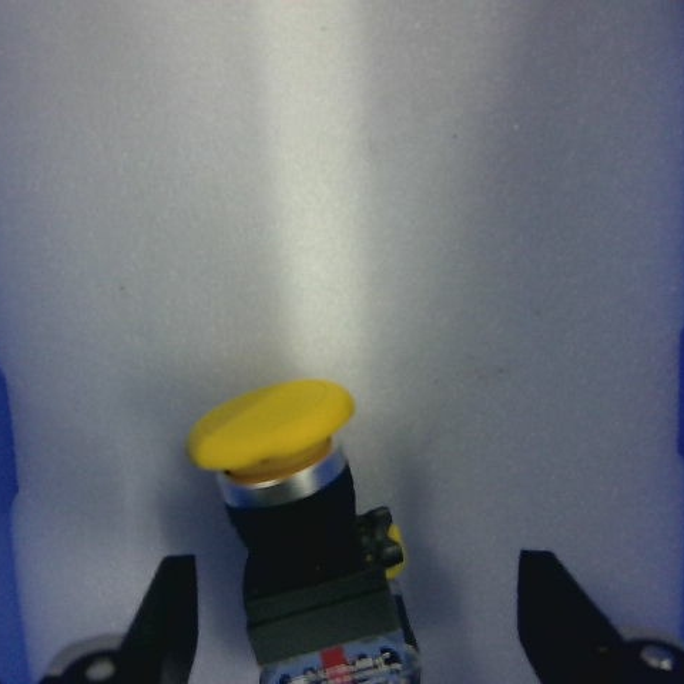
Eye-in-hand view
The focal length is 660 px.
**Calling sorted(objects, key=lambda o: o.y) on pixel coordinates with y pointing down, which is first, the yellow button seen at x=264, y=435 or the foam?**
the foam

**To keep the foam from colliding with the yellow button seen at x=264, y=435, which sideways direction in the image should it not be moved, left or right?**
left

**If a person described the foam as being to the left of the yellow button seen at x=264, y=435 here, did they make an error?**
yes

